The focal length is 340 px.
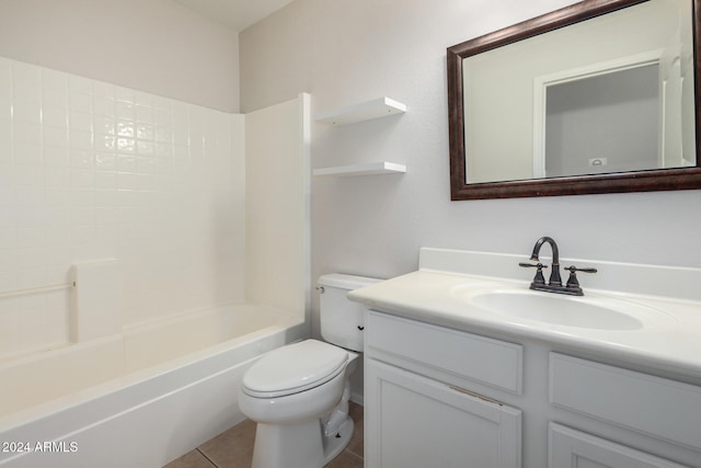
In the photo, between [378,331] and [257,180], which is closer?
[378,331]

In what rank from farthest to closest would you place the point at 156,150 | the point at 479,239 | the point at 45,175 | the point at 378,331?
the point at 156,150 → the point at 45,175 → the point at 479,239 → the point at 378,331

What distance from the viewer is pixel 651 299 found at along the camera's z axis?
1053 mm

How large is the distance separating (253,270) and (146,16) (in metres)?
1.74

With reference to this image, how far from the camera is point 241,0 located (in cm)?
215

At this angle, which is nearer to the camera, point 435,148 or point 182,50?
point 435,148

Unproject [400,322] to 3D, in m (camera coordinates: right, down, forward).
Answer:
(0.16, 0.28, 1.06)

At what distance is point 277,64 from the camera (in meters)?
2.27

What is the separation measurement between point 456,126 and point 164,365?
1.65m

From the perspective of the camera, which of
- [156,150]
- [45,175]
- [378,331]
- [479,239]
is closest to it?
[378,331]

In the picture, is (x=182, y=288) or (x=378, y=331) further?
(x=182, y=288)

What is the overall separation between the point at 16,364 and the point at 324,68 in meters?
2.13

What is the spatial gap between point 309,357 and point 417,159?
1040 millimetres

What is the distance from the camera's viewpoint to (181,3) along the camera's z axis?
2.21 meters

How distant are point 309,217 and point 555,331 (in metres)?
1.56

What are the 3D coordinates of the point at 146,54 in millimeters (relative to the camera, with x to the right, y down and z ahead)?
(-1271, -1118, 2096)

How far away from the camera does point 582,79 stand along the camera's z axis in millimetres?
1183

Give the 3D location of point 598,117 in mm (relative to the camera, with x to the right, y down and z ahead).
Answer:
(852, -399, 1157)

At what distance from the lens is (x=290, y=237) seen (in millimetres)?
2176

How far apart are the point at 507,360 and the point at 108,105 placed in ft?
7.48

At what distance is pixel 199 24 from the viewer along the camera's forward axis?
2.33 metres

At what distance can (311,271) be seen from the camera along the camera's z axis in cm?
213

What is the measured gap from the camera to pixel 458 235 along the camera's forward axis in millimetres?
1488
